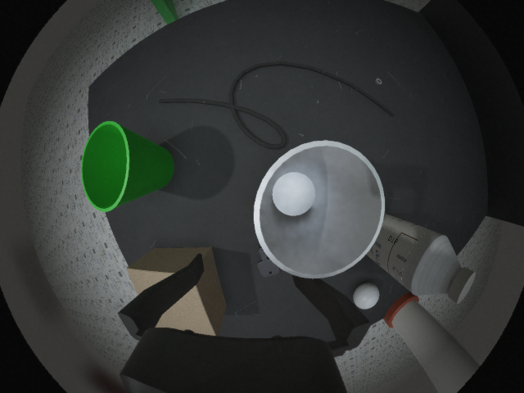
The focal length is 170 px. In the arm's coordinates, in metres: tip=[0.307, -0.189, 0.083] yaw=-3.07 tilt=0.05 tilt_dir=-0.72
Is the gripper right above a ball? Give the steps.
Ball: at (366, 295)
Spot straight below the gripper: (251, 237)
Error right in the picture ≈ 0.163 m
Error up in the picture ≈ -0.087 m
Picture right, in the arm's axes = (cos(yaw), sin(yaw)) = (cos(-3.07), sin(-3.07)) = (-0.997, -0.072)
Picture up, in the arm's axes = (-sin(yaw), cos(yaw)) = (0.072, -0.997)
Move = error right * picture right + error up * picture up = 0.163 * (-0.997, -0.072) + (-0.087) * (0.072, -0.997) = (-0.169, 0.075) m
Target = tip + move = (0.307, -0.189) + (-0.169, 0.075) = (0.138, -0.114) m
Length of the move = sqrt((-0.169)^2 + 0.075^2) = 0.185 m
Lined up (within 0.02 m)? 0.185 >= 0.02, so no
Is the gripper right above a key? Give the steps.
Key: at (267, 265)
Spot straight below the gripper: (251, 237)
Error right in the picture ≈ 0.020 m
Error up in the picture ≈ -0.039 m
Picture right, in the arm's axes = (cos(yaw), sin(yaw)) = (cos(-3.07), sin(-3.07)) = (-0.997, -0.072)
Picture up, in the arm's axes = (-sin(yaw), cos(yaw)) = (0.072, -0.997)
Move = error right * picture right + error up * picture up = 0.020 * (-0.997, -0.072) + (-0.039) * (0.072, -0.997) = (-0.023, 0.037) m
Target = tip + move = (0.307, -0.189) + (-0.023, 0.037) = (0.284, -0.152) m
Length of the move = sqrt((-0.023)^2 + 0.037^2) = 0.044 m
Lined up (within 0.02 m)? 0.044 >= 0.02, so no
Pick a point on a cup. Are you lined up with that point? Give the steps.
Cup: at (318, 210)
Spot straight below the gripper: (251, 237)
Error right in the picture ≈ 0.075 m
Error up in the picture ≈ 0.041 m
Picture right, in the arm's axes = (cos(yaw), sin(yaw)) = (cos(-3.07), sin(-3.07)) = (-0.997, -0.072)
Picture up, in the arm's axes = (-sin(yaw), cos(yaw)) = (0.072, -0.997)
Move = error right * picture right + error up * picture up = 0.075 * (-0.997, -0.072) + 0.041 * (0.072, -0.997) = (-0.072, -0.046) m
Target = tip + move = (0.307, -0.189) + (-0.072, -0.046) = (0.235, -0.235) m
Length of the move = sqrt((-0.072)^2 + (-0.046)^2) = 0.085 m
Lined up (within 0.02 m)? 0.085 >= 0.02, so no
